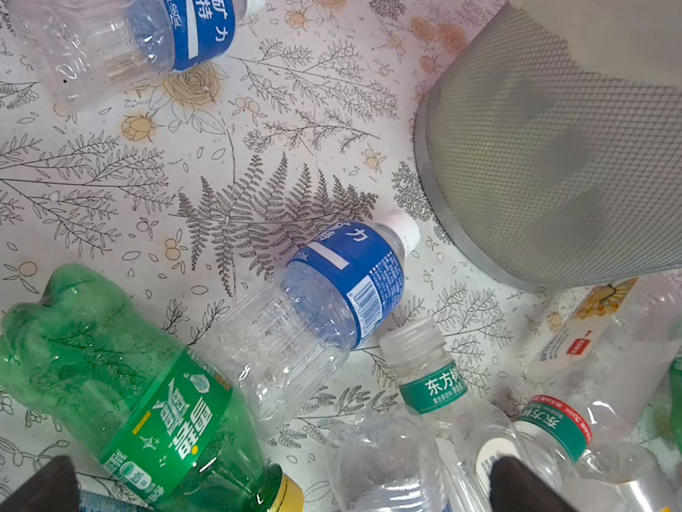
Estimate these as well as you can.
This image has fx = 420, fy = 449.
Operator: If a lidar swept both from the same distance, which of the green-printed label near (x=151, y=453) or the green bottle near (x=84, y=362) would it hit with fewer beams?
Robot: the green-printed label
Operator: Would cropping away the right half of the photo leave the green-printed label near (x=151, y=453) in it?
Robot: yes
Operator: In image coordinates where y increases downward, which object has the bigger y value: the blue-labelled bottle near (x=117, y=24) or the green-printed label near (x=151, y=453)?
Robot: the green-printed label
